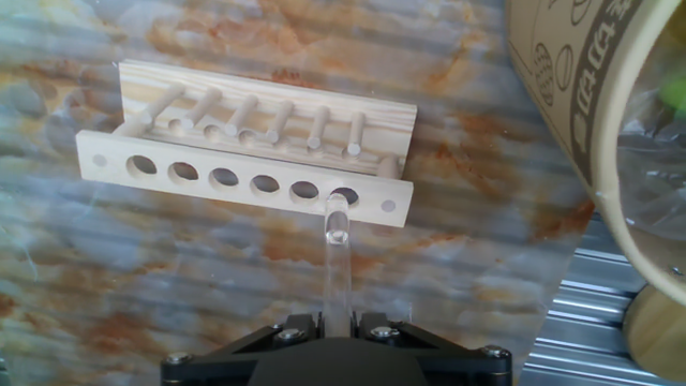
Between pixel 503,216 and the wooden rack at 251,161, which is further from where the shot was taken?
pixel 503,216
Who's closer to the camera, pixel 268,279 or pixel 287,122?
pixel 287,122
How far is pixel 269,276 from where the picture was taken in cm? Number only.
49.7
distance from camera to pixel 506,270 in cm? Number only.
47.4
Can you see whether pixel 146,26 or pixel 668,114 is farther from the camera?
pixel 146,26
